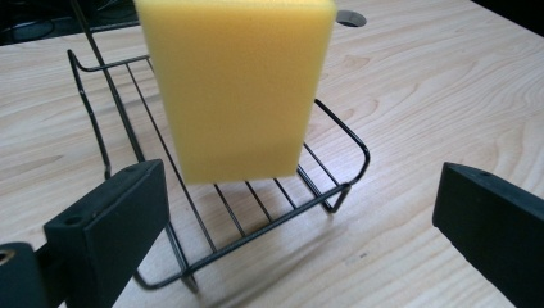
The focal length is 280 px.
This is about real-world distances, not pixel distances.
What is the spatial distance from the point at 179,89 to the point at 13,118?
0.208 m

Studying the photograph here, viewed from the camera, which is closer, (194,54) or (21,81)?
(194,54)

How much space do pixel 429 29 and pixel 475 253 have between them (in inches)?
16.69

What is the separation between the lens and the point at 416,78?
32.2 centimetres

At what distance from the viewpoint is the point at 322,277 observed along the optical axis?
0.585 ft

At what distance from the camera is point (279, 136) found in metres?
0.152

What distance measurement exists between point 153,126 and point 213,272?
0.448 ft

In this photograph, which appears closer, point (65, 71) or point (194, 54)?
point (194, 54)

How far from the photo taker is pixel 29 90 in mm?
254

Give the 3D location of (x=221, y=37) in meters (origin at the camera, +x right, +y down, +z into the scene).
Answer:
(-0.020, -0.046, 0.109)

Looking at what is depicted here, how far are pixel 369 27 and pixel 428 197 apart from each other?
267 mm

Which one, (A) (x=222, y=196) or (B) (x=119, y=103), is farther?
(B) (x=119, y=103)

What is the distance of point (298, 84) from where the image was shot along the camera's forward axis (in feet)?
0.422

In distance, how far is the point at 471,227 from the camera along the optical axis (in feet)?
0.251

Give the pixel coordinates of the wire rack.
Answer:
(341, 137)

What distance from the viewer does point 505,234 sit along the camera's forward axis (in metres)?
0.067

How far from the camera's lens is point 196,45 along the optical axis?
11.0 centimetres

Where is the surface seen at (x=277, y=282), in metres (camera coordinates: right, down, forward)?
(0.003, 0.081, 0.174)

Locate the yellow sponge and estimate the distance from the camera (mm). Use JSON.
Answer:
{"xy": [238, 90], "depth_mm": 127}
